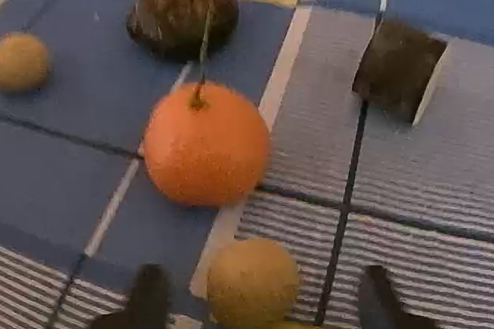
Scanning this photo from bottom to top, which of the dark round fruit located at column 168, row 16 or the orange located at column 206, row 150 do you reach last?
The dark round fruit
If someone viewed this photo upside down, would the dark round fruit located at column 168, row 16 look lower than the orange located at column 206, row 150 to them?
Yes
